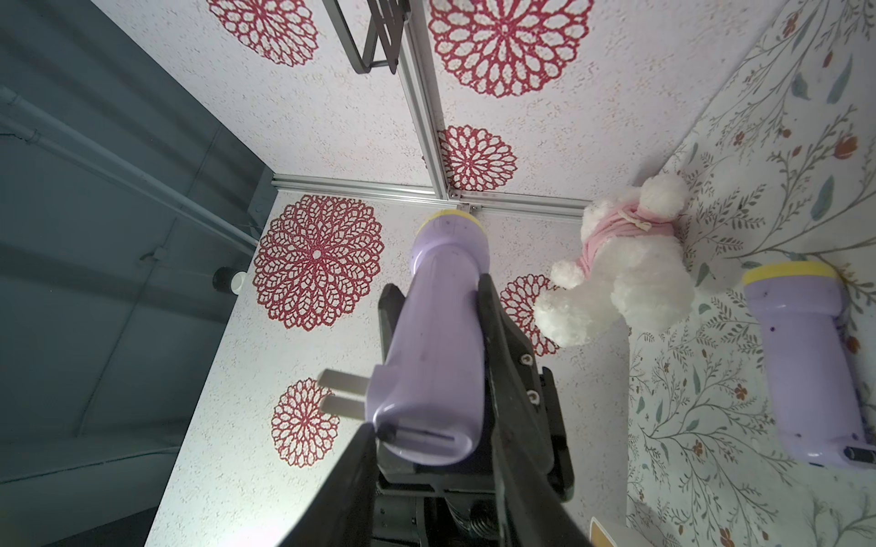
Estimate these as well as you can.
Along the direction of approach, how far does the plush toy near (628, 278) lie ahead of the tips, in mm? approximately 235 millimeters
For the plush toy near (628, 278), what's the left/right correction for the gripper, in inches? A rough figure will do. right 8 inches
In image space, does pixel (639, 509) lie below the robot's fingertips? yes
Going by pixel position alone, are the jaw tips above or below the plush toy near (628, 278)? below
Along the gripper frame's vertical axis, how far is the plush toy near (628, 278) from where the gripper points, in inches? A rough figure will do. down 3 inches
